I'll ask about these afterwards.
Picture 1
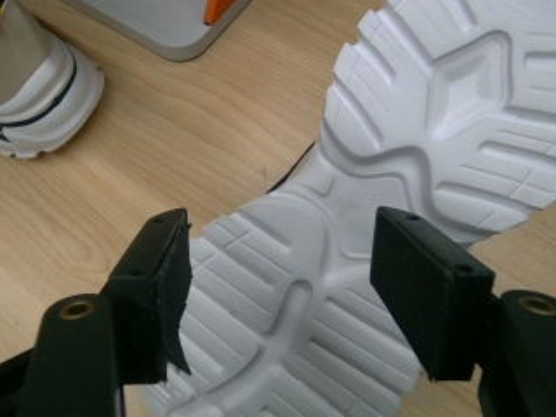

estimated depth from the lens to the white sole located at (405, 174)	13.7 cm
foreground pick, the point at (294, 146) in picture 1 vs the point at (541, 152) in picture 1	The point at (541, 152) in picture 1
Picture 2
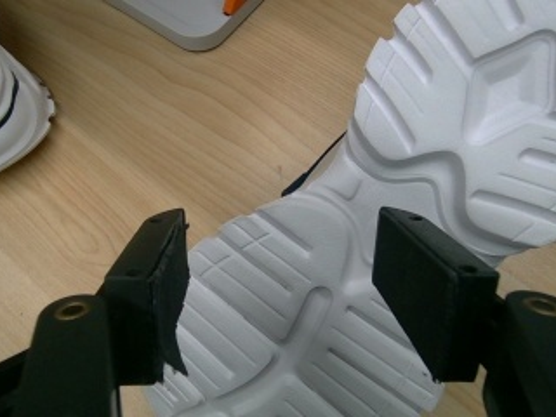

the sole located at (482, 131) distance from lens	12.7 cm
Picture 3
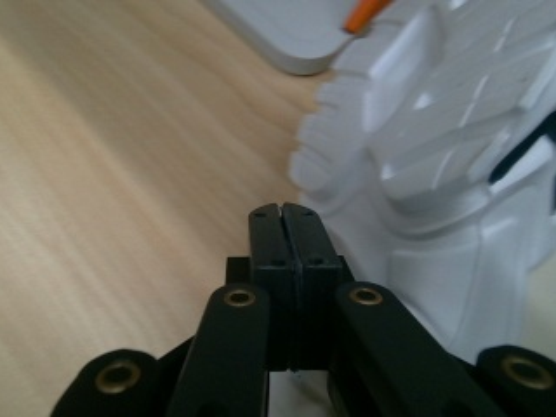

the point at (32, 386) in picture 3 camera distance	13.8 cm
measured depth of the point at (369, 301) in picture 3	7.2 cm
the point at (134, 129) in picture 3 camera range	17.1 cm
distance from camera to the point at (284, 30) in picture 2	26.5 cm
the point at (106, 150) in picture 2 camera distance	22.7 cm
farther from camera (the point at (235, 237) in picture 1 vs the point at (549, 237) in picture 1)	The point at (549, 237) in picture 1
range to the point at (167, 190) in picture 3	16.6 cm
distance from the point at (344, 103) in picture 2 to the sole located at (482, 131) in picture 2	13.1 cm
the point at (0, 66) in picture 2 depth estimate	18.6 cm
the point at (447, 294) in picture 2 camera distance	7.2 cm
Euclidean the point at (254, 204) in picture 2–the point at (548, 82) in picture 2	14.4 cm
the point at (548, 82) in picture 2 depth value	12.5 cm
